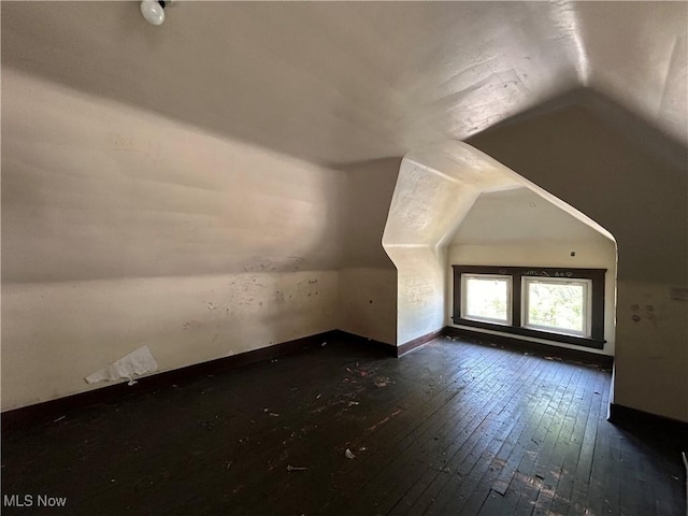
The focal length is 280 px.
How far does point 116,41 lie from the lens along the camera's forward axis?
1280 millimetres

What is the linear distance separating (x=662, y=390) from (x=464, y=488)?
5.80 feet

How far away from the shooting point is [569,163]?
2051 millimetres

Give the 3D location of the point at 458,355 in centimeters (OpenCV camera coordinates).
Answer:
(149, 126, 365)

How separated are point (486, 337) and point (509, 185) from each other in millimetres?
2198

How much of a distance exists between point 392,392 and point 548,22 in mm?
2767

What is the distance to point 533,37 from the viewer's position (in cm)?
126

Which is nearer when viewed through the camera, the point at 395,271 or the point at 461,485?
the point at 461,485

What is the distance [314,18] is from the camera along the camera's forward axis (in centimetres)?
115

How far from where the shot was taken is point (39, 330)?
2.24 meters

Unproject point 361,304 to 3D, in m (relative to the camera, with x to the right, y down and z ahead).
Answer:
(0.26, 0.69, 4.12)

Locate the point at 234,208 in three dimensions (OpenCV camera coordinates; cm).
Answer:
(-103, -47, 266)

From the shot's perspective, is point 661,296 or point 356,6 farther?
point 661,296

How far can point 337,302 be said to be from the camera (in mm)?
4480

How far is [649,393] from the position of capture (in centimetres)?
211

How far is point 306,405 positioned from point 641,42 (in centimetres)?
298

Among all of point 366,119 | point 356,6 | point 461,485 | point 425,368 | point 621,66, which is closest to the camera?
point 356,6

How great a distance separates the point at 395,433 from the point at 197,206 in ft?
7.97

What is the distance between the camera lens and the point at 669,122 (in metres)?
1.50

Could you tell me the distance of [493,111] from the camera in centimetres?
189

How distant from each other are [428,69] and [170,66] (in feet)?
4.34

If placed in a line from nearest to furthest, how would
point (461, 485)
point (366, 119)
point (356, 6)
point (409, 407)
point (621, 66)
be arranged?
1. point (356, 6)
2. point (621, 66)
3. point (461, 485)
4. point (366, 119)
5. point (409, 407)

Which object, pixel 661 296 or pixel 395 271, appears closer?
pixel 661 296
